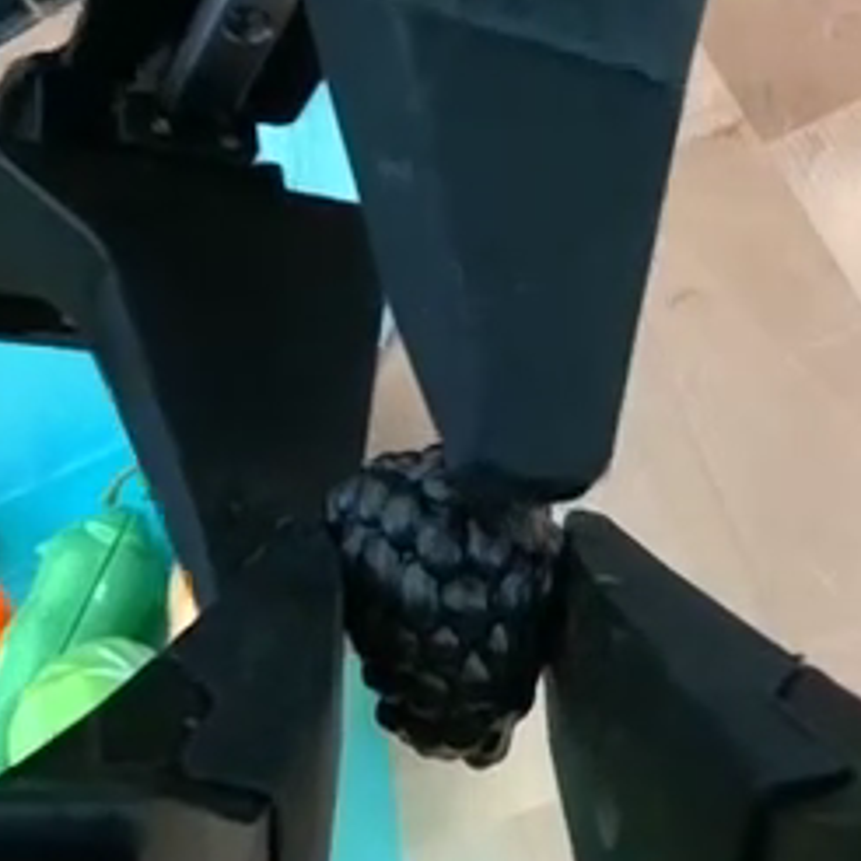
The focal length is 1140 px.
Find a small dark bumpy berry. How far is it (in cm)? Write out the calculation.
Pixel: (446, 554)
Edges: (444, 474), (444, 757)
Size in the image = 757 - 474 = 283 px
True size ≈ 2.4 cm
Distance from the camera = focal length * true size / size in the image = 1140 * 2.4 / 283 = 9.7 cm
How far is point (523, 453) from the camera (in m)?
0.08
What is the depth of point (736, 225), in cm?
29.3
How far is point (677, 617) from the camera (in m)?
0.08
